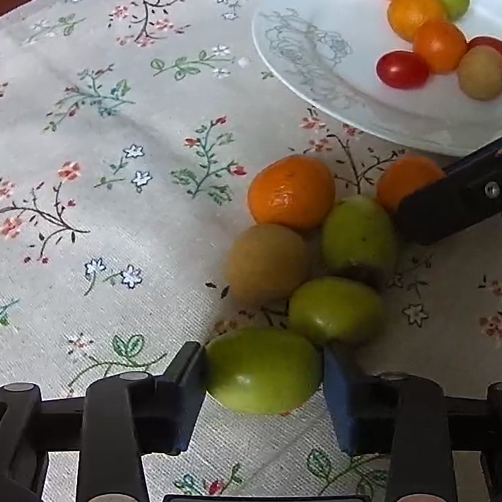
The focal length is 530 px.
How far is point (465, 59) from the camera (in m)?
0.249
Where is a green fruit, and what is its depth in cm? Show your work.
Pixel: (261, 371)
Opposite edges: (264, 327), (264, 414)
Span in pixels = 414 - 327 = 87 px
Physical span: about 2.5 cm
Depth = focal length * physical span / span in pixels = 530 * 2.5 / 87 = 15.2 cm
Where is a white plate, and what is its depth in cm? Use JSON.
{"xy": [320, 30], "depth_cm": 29.1}
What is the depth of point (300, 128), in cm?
24.6
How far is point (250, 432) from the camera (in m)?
0.157
